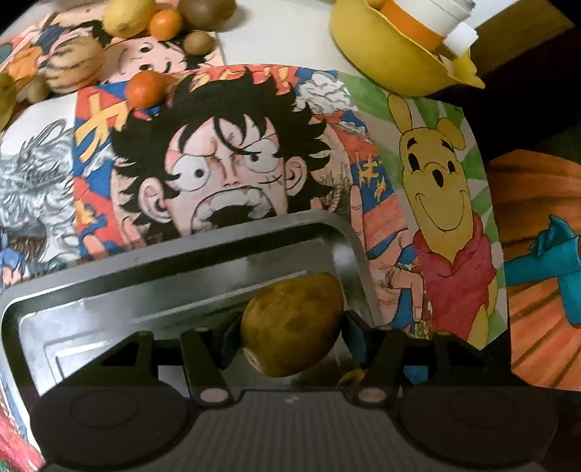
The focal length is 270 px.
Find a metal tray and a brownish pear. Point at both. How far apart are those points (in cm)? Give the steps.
Metal tray: pixel (108, 268), depth ≈ 14.3 cm
Brownish pear: pixel (292, 325), depth ≈ 12.0 cm
Gap in the image plane ≈ 12.0 cm
Depth gap = 14.3 - 12.0 = 2.3 cm
Total distance = √(gap in the image plane² + depth gap²) = √(12.0² + 2.3²) = 12.2 cm
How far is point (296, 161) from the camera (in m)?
0.219
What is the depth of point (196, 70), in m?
0.191
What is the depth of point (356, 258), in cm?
21.5
